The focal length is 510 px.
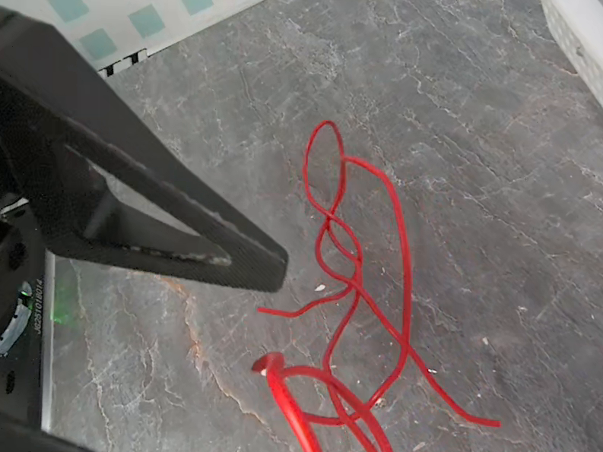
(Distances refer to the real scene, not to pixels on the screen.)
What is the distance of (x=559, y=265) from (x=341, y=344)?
0.14m

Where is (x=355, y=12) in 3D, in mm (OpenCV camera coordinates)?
(50, -177, 460)

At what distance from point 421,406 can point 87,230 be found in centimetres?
20.2

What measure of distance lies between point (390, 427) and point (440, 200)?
0.14 metres

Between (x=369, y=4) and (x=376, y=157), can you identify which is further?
(x=369, y=4)

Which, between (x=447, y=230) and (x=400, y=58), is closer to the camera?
(x=447, y=230)

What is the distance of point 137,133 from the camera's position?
128 millimetres

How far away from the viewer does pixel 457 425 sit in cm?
26.7

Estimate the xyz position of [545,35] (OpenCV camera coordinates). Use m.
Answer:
(0.185, -0.134, 0.380)

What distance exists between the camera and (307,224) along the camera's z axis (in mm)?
364

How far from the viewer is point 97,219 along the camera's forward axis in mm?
155

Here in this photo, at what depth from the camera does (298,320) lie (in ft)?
1.08

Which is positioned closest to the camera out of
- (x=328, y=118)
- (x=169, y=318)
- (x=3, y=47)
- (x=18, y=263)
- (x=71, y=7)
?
(x=3, y=47)

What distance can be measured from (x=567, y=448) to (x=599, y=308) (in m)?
0.07

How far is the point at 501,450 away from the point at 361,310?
0.11 metres

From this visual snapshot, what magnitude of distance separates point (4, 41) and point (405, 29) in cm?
36.8

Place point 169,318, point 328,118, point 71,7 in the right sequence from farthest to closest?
point 71,7, point 328,118, point 169,318

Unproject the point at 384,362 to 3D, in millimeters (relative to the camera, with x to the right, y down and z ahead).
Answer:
(50, 76, 297)

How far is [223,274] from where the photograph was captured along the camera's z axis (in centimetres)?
14.7

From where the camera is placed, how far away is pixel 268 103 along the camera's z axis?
43.7 centimetres

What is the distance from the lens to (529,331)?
10.98 inches

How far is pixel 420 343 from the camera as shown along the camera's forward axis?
295 millimetres

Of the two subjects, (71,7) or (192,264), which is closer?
(192,264)
